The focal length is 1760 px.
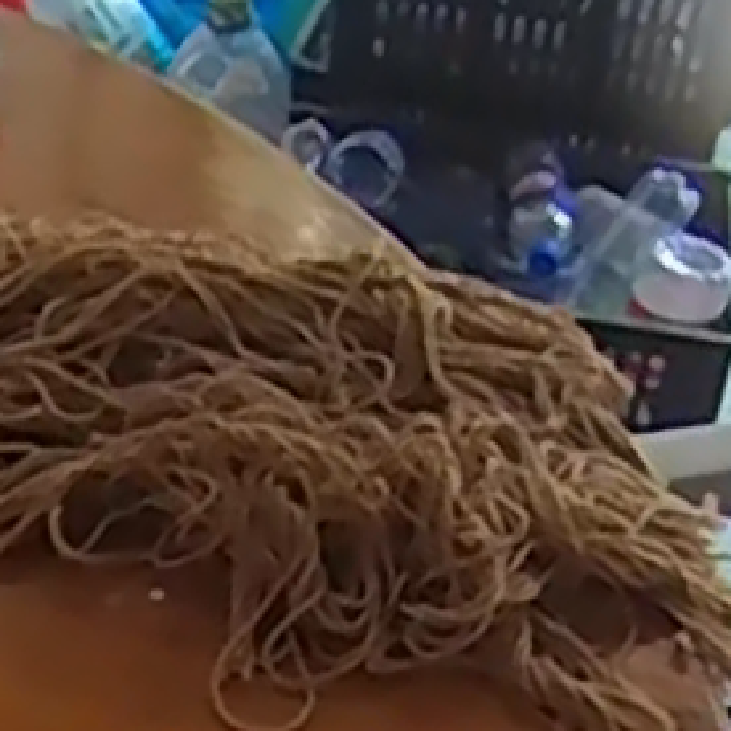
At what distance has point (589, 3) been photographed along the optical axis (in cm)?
179.0

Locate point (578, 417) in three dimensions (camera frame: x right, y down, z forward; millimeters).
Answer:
(76, 19, 630)

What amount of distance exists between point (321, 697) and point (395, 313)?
16.0 centimetres

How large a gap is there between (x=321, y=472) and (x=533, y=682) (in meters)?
0.09

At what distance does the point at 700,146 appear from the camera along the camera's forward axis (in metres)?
2.08

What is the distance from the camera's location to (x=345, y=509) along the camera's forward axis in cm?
54.6

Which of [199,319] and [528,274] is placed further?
[528,274]

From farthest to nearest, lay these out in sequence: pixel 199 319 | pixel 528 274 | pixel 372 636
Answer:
pixel 528 274 → pixel 199 319 → pixel 372 636

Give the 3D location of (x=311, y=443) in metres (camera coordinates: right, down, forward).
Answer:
(-0.017, 0.025, 0.556)

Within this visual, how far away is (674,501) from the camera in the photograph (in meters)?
0.59

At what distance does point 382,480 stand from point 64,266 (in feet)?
0.53

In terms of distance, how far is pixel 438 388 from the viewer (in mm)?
611

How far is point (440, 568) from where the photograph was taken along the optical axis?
53.8 centimetres

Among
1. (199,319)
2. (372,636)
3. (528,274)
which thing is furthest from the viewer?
(528,274)

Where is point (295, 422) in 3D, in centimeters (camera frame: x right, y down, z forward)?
(-2.3, 1.8, 56.5)

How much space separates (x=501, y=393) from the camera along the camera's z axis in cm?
61.4

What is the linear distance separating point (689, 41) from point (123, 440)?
1421 millimetres

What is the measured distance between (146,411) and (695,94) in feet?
4.89

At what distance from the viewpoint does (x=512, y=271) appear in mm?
1731

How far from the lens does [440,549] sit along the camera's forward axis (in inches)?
21.38

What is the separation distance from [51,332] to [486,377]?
6.07 inches

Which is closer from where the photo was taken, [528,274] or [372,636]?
[372,636]
